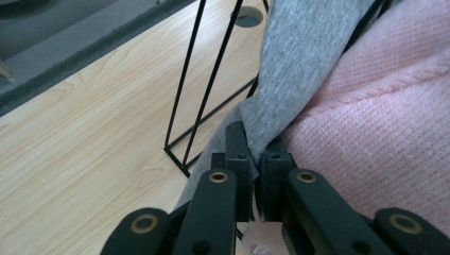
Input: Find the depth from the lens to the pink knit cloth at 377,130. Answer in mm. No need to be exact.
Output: It's 78 mm away.
